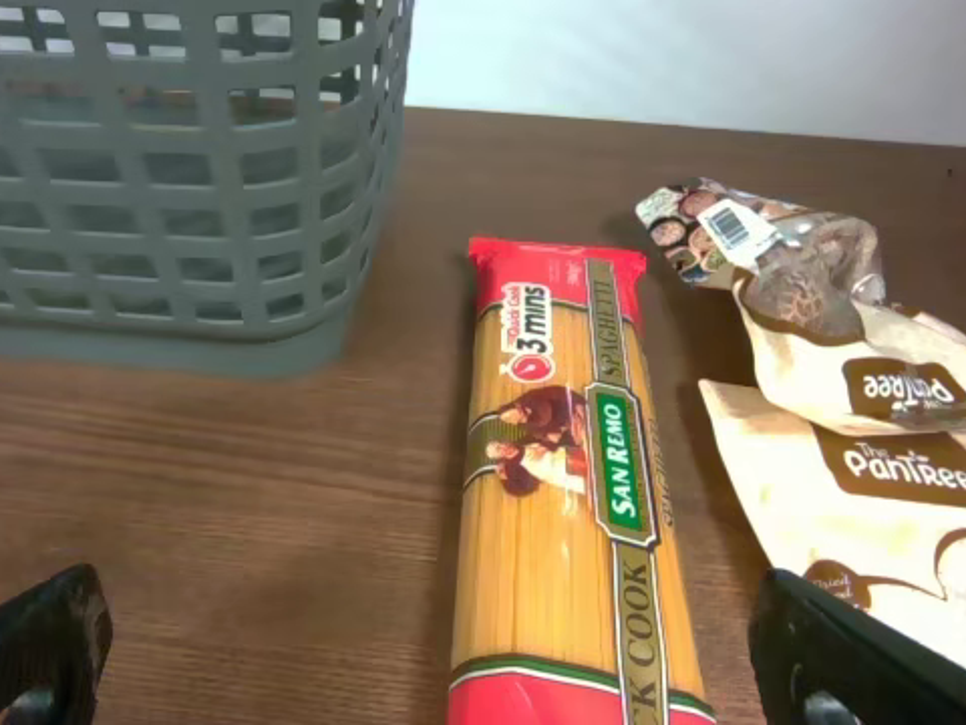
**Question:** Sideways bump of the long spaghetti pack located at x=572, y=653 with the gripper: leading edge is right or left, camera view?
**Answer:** right

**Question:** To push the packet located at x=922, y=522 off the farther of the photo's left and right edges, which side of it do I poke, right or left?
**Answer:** right

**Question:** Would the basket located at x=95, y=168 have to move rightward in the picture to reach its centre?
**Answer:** yes

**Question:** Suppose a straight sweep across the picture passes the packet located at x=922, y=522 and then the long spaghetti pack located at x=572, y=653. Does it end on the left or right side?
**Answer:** left

